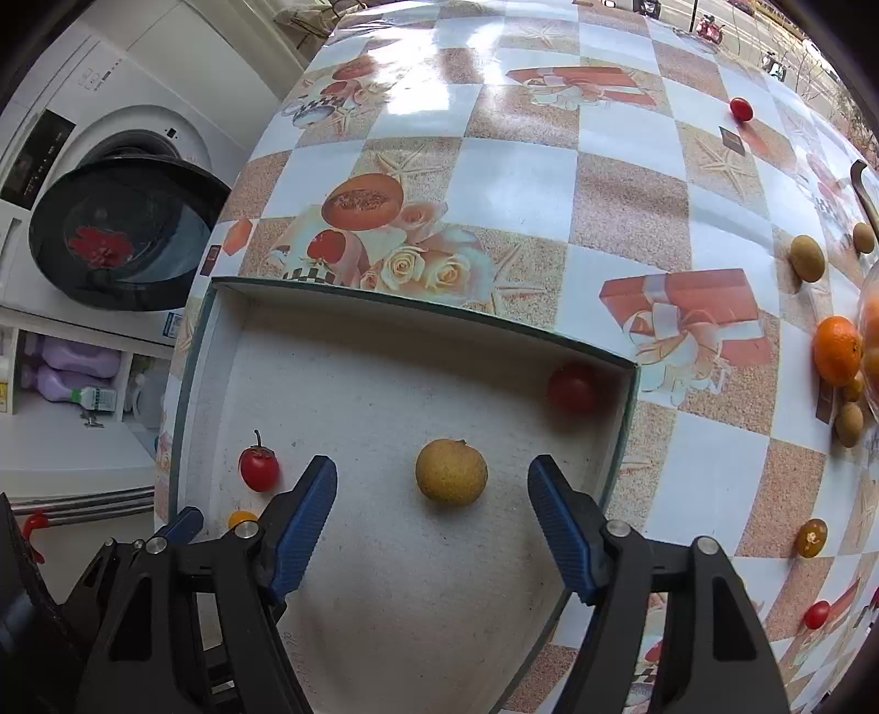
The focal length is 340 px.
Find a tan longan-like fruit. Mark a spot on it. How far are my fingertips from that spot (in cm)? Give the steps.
Where the fingertips would meet: pixel (433, 468), depth ≈ 12.9 cm
Tan longan-like fruit: pixel (451, 471), depth ≈ 12.3 cm
Forward = object depth - fingertip depth = 12.3 - 12.9 = -0.6 cm
Right of the fingertips ≈ 0.6 cm
Down from the fingertips ≈ 0.0 cm
Distance = √(forward² + right² + down²) = √((-0.6)² + 0.6² + 0.0²) = 0.8 cm
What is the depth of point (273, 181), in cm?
20.0
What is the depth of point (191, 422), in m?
0.161
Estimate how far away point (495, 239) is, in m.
0.151
